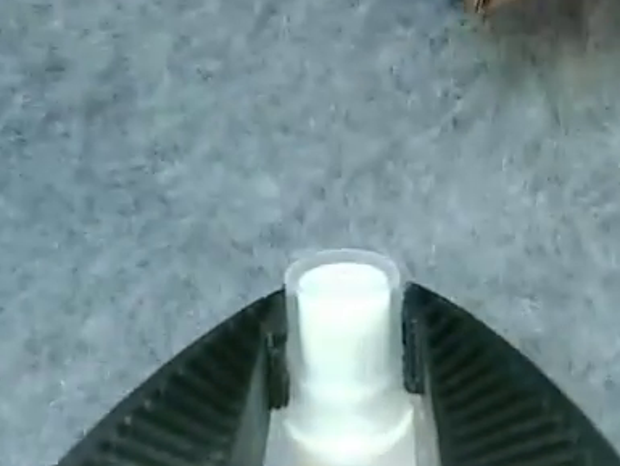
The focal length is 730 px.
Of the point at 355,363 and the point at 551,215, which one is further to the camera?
the point at 551,215

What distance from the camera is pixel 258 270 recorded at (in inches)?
8.22

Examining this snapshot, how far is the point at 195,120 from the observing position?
0.206 meters

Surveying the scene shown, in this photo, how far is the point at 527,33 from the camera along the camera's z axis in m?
0.189

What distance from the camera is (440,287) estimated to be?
0.201 metres

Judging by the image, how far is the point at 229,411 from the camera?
10.3 cm

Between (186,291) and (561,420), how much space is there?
13.7cm

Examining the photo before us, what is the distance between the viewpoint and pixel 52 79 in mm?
211

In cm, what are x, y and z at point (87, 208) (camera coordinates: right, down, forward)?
(-6.4, -0.7, 21.5)

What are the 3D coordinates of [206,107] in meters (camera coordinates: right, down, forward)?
(-0.029, -0.035, 0.205)

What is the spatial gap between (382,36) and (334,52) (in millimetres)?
14

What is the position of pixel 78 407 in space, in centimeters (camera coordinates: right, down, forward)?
(-6.9, 5.2, 22.3)

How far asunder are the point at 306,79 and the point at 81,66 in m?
0.065

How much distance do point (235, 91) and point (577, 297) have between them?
0.109 m

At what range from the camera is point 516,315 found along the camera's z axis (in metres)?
0.198

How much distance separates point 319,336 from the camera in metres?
0.125

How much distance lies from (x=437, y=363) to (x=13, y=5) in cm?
16.7

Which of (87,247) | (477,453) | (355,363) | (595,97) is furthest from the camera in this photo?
(87,247)

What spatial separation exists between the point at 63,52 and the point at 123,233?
5.4 centimetres

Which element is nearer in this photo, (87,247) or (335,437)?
(335,437)

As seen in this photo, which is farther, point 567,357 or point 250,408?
point 567,357

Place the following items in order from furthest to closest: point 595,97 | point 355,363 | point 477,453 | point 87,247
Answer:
point 87,247 → point 595,97 → point 355,363 → point 477,453

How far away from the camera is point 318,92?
19.9 centimetres
